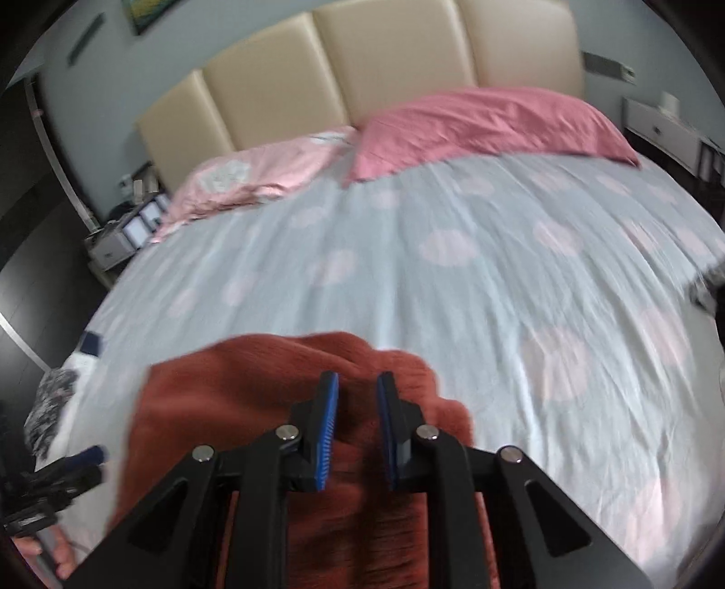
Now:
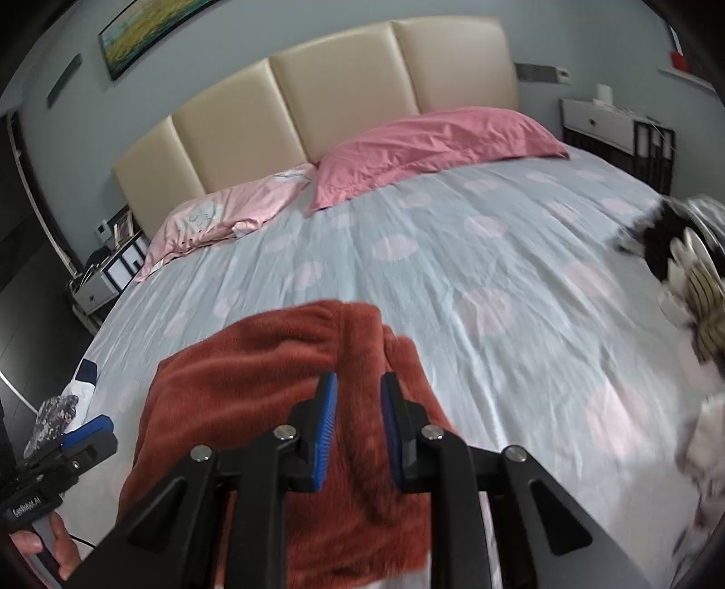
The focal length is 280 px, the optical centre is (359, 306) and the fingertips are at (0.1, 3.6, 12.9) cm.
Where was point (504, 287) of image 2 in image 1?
[579, 330]
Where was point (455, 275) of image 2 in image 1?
[522, 302]
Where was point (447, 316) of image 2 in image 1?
[509, 361]
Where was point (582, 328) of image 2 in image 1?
[650, 402]
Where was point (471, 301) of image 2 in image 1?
[539, 346]
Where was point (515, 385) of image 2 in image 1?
[571, 471]
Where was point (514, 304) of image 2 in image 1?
[589, 359]
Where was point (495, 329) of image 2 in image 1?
[564, 392]
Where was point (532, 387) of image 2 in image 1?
[587, 477]
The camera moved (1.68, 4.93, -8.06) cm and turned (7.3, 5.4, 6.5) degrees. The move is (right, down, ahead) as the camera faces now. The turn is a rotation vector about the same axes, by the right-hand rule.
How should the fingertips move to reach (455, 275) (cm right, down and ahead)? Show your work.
Same point in image 1: (522, 302)
Lens distortion: significant, but it mostly cancels in the depth
Without the rotation = (522, 302) rotated by (-7.3, -5.4, -6.5) degrees = (489, 321)
Disparity in y = 321 − 275 = 46 px
Pixels from centre = 321 − 306 = 15 px
Depth = (focal length × move down − pixels from centre × move ahead) ÷ disparity = (280 × 4.93 − 15 × (-8.06)) ÷ 46 = (1380.4 − (-120.9)) ÷ 46 = 1501.3 ÷ 46 = 32.6 cm
Right of the camera ≈ 11.7 cm
Down from the camera ≈ -3.8 cm
From the fingertips = (right, down, depth) − fingertips = (11.7, -3.8, 32.6) − (0.1, 3.6, 12.9) = (11.6, -7.4, 19.7) cm
Between the fingers? no
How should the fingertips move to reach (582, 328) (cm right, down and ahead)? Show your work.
Same point in image 1: (650, 402)
Lens distortion: too large to triangulate
Depth by eye ≈ 21.9 cm
Right of the camera ≈ 22.9 cm
Down from the camera ≈ 2.2 cm
From the fingertips = (right, down, depth) − fingertips = (22.9, 2.2, 21.9) − (0.1, 3.6, 12.9) = (22.8, -1.4, 9.0) cm
Between the fingers? no
